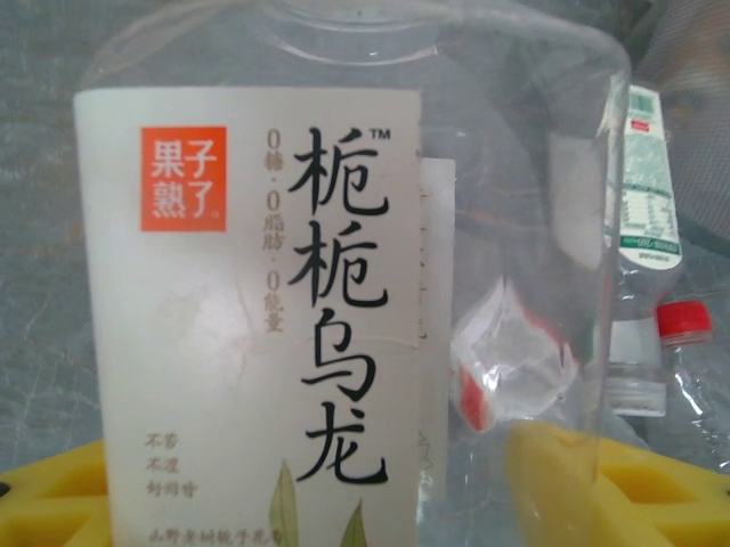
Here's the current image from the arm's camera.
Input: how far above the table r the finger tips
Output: The fingertips are 15.6 cm off the table.
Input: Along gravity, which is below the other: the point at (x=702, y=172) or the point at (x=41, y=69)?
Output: Of the point at (x=702, y=172) and the point at (x=41, y=69), the point at (x=41, y=69) is lower.
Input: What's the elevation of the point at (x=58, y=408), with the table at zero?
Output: Measured up from the table, the point at (x=58, y=408) is at 0.0 cm.
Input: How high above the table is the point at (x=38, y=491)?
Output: Measured up from the table, the point at (x=38, y=491) is at 17.8 cm.
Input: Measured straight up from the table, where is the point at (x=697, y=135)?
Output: The point at (x=697, y=135) is 6.3 cm above the table.
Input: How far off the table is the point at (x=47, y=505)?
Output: Measured up from the table, the point at (x=47, y=505) is at 18.1 cm.
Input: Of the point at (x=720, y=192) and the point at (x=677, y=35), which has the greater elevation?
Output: Of the point at (x=720, y=192) and the point at (x=677, y=35), the point at (x=677, y=35) is higher.
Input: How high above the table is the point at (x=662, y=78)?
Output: Measured up from the table, the point at (x=662, y=78) is at 6.3 cm.
